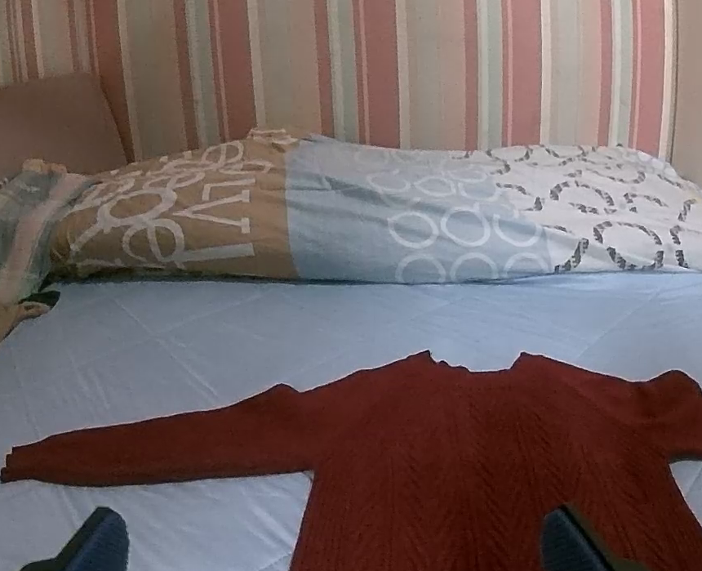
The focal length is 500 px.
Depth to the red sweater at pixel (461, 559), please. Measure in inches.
15.0in
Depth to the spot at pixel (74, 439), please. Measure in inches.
20.9in
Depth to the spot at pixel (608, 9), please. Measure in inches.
59.0in
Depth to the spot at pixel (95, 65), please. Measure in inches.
68.1in
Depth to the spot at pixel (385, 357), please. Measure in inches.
27.8in
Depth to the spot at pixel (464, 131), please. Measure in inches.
69.2in
